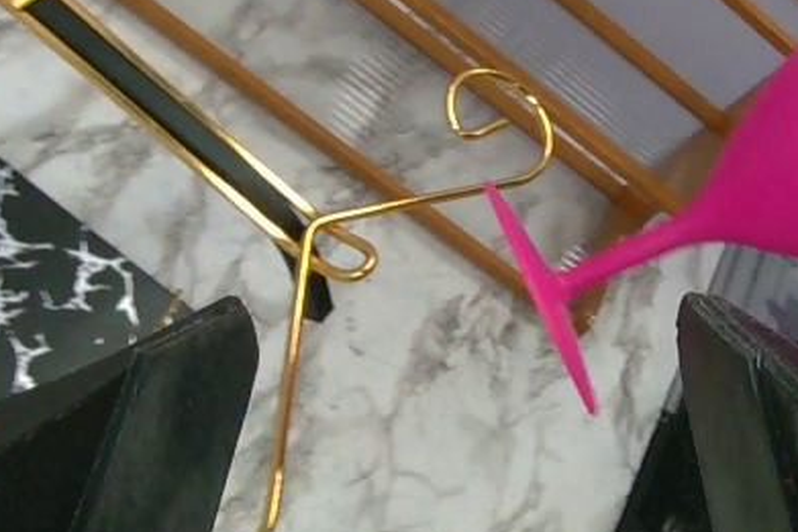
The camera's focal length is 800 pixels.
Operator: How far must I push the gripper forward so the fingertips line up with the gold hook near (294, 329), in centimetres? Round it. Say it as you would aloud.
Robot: six centimetres
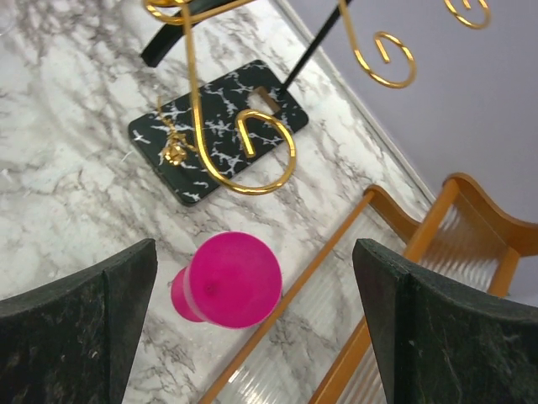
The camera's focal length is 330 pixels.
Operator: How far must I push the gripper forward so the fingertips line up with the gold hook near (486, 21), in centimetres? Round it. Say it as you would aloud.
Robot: twenty-six centimetres
